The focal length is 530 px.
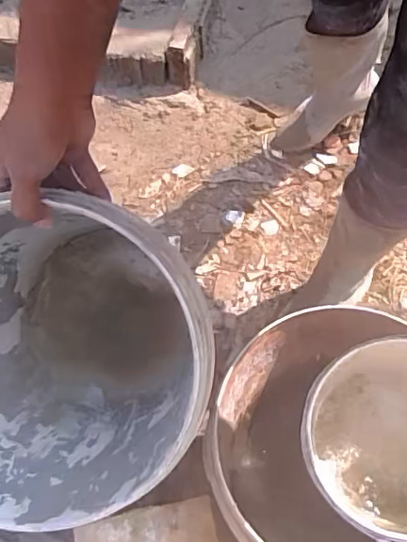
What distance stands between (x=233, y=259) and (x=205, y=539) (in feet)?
1.941

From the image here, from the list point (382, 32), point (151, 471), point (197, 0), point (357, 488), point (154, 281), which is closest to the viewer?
point (151, 471)

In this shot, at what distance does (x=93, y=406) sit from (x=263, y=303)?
1.451 ft

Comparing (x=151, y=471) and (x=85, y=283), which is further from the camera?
(x=85, y=283)

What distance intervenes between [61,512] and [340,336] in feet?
1.344

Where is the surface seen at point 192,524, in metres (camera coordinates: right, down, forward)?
(-0.011, 0.314, 0.654)

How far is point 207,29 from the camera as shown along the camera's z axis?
4.945ft

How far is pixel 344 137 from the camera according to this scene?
4.129 feet

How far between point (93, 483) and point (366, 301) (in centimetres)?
67.4

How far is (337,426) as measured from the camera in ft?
1.955

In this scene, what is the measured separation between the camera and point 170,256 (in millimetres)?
487

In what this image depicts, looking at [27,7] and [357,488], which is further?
[357,488]

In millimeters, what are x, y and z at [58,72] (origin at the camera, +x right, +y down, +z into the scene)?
(-115, -159, 428)

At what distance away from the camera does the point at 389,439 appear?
60.7 centimetres

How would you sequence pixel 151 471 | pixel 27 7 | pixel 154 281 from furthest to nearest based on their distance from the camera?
pixel 154 281 → pixel 151 471 → pixel 27 7

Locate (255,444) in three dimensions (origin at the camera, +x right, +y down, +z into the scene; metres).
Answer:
(0.087, 0.280, 0.846)

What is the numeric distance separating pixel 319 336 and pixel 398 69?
35.0cm

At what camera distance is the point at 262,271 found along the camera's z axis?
1101mm

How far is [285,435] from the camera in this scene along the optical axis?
2.797 feet

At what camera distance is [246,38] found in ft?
5.019

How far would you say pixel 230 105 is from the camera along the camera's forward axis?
1362 millimetres

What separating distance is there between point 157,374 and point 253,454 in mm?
201
